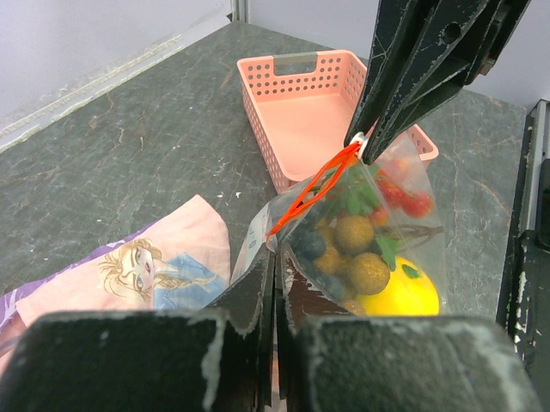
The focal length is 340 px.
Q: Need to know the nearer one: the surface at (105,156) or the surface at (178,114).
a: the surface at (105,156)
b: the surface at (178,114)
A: a
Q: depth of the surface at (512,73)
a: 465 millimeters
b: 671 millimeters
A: b
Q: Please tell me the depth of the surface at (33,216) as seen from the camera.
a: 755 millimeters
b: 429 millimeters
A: b
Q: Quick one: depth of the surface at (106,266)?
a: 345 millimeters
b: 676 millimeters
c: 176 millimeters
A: a
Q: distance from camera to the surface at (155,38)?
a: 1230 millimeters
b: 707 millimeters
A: b
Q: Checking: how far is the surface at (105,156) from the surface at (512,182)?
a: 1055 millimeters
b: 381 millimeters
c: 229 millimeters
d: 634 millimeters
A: d
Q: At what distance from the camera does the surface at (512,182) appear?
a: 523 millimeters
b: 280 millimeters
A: a
